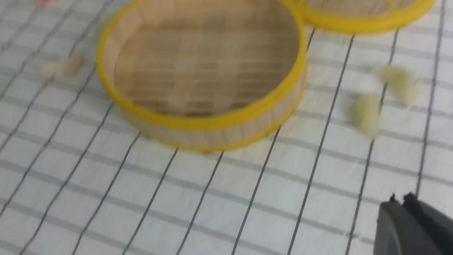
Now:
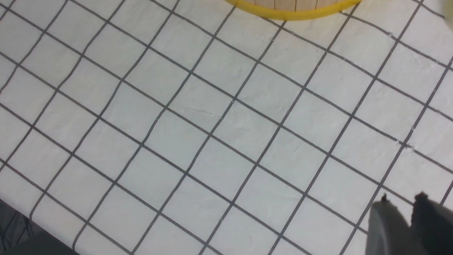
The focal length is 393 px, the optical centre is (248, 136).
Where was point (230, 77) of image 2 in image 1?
[183, 207]
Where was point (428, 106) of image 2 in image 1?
[361, 197]
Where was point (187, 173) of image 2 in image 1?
out of view
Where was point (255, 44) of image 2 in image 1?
[200, 177]
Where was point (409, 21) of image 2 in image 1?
[324, 133]
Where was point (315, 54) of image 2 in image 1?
[254, 174]
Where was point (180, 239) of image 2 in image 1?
out of view
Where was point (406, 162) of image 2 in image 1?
[357, 253]
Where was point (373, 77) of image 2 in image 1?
[308, 182]
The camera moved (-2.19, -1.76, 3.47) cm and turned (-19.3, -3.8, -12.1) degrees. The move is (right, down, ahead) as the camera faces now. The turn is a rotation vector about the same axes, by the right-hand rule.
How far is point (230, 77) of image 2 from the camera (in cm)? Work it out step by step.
Match in image 1: (183, 207)
Lens distortion: small
Corrected for the turn = (183, 207) rotated by (19.3, 3.8, 12.1) degrees = (210, 62)
Parallax in x = 210 - 230 = -20 px
Pixels from centre = 210 - 248 = -38 px
Depth = (focal length * move right - pixels from centre * move ahead) / parallax = (393 * (-2.19) - (-38) * 3.47) / (-20) = (-860.67 - (-131.86)) / (-20) = -728.81 / (-20) = 36.4 cm
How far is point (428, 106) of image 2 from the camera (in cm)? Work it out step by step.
Match in image 1: (361, 197)
Lens distortion: small
Corrected for the turn = (361, 197) rotated by (19.3, 3.8, 12.1) degrees = (388, 90)
Parallax in x = 388 - 428 = -40 px
Pixels from centre = 388 - 248 = 140 px
Depth = (focal length * move right - pixels from centre * move ahead) / parallax = (393 * (-2.19) - 140 * 3.47) / (-40) = (-860.67 - 485.8) / (-40) = -1346.47 / (-40) = 33.7 cm
